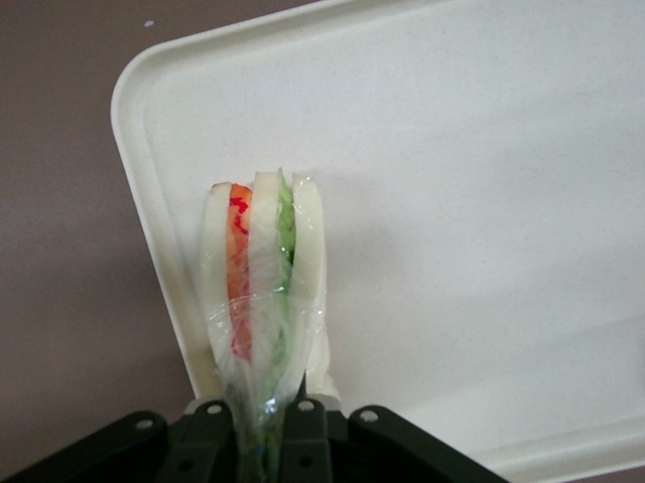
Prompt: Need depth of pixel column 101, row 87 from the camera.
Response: It's 7.8 in away.

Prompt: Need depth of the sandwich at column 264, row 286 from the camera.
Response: It's 5.4 in away.

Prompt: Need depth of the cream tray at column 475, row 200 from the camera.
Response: It's 8.1 in away.

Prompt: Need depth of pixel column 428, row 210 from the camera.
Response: It's 8.1 in away.

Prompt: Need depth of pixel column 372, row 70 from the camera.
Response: It's 7.7 in away.

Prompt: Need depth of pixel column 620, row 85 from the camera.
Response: It's 7.8 in away.

